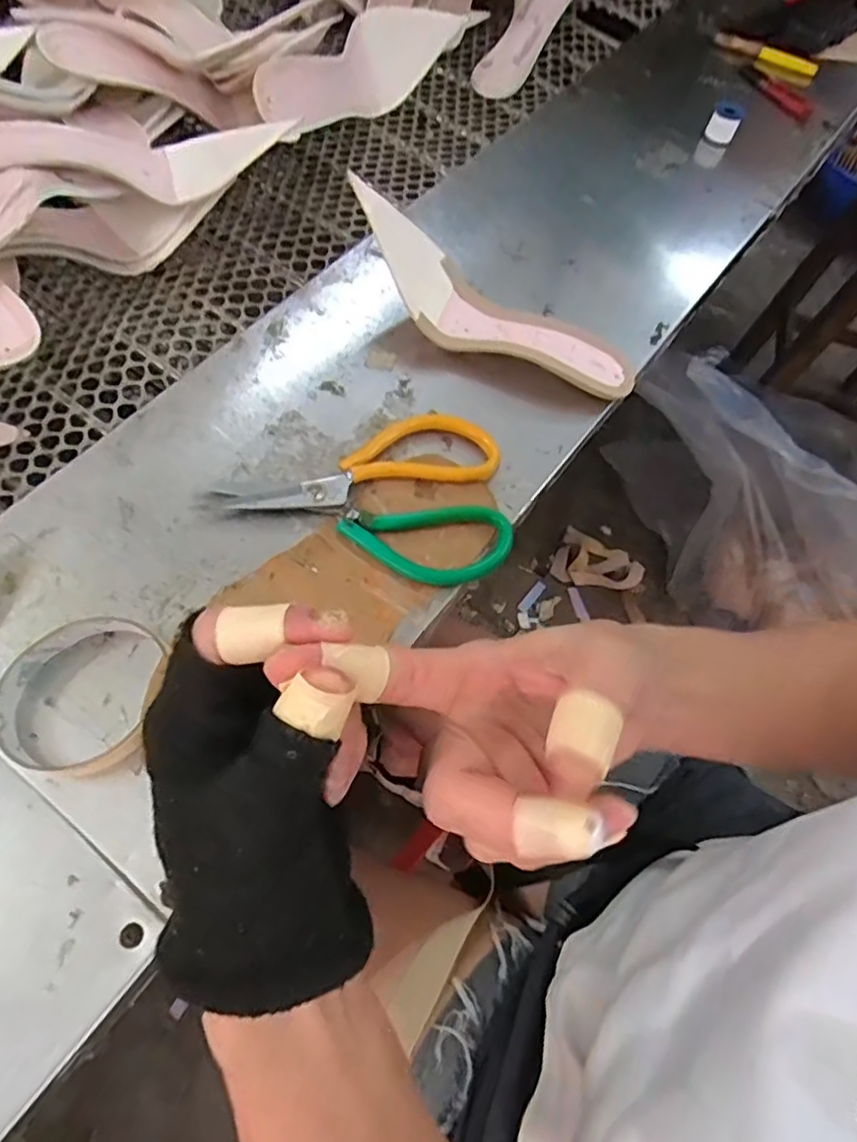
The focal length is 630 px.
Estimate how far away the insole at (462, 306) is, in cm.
44.0
